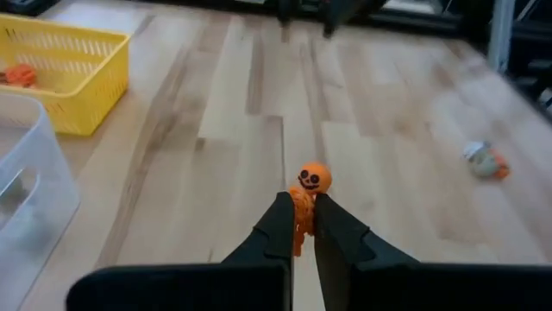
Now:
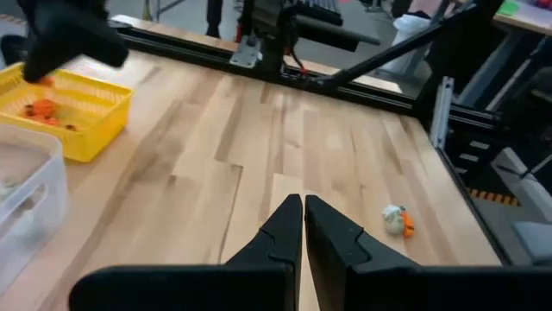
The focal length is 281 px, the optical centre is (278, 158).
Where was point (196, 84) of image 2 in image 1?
[201, 29]
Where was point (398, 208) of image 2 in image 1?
[482, 145]
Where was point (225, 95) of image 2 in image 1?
[239, 38]
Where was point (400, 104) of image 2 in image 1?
[442, 26]
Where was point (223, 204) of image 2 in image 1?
[270, 165]
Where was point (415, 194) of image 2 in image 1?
[491, 127]
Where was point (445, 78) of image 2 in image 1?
out of view
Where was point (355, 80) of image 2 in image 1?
[385, 5]
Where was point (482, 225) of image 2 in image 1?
out of view
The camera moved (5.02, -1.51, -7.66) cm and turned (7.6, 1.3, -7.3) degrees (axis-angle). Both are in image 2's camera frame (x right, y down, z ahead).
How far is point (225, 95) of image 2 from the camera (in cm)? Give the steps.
In image 1: (239, 38)
Lens distortion: small
Corrected for the turn = (239, 38) rotated by (-7.6, -1.3, 7.3) degrees = (247, 75)
Parallax in x = 247 − 225 = 22 px
Pixels from centre = 247 − 278 = -31 px
Depth = (focal length × move right − pixels from centre × move ahead) / parallax = (281 × 5.02 − (-31) × (-7.66)) / 22 = (1410.62 − 237.46) / 22 = 1173.16 / 22 = 53.3 cm
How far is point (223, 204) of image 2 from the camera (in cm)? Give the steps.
In image 1: (270, 165)
Lens distortion: small
Corrected for the turn = (270, 165) rotated by (-7.6, -1.3, 7.3) degrees = (260, 201)
Parallax in x = 260 − 223 = 37 px
Pixels from centre = 260 − 278 = -18 px
Depth = (focal length × move right − pixels from centre × move ahead) / parallax = (281 × 5.02 − (-18) × (-7.66)) / 37 = (1410.62 − 137.88) / 37 = 1272.74 / 37 = 34.4 cm
